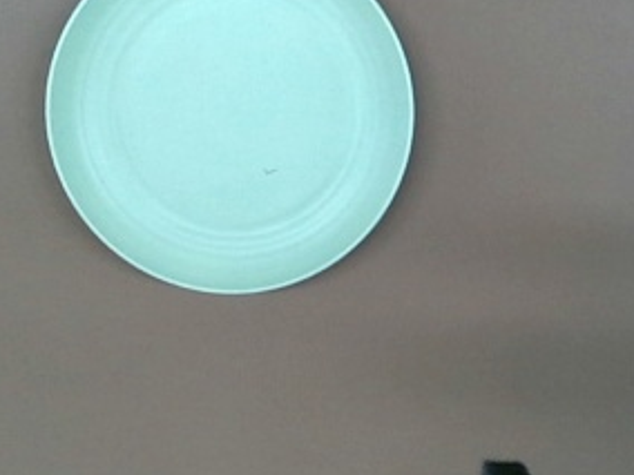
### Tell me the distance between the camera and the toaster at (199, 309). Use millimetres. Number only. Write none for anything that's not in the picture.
none

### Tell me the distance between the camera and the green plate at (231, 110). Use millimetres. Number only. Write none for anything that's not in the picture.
542

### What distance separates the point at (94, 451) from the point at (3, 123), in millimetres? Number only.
232

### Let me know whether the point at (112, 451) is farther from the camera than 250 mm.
Yes.

